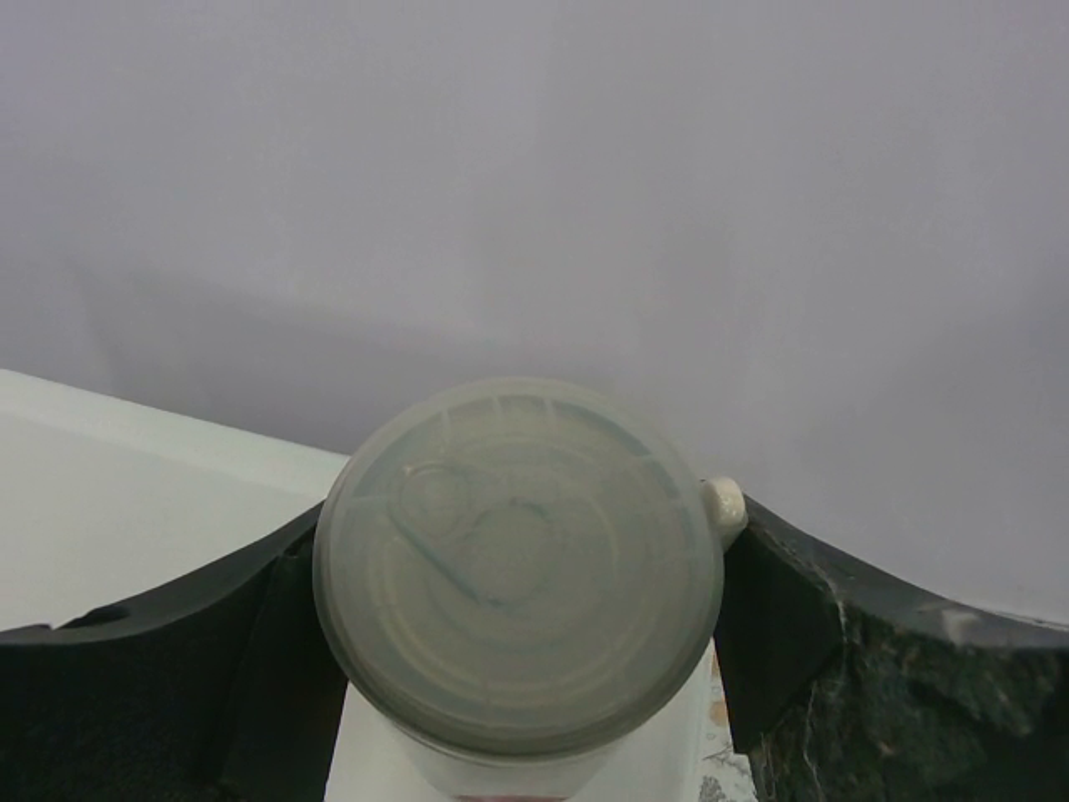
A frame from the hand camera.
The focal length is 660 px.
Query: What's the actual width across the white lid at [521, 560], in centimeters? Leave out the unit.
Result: 6.1
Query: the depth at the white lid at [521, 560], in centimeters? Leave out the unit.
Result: 9.4
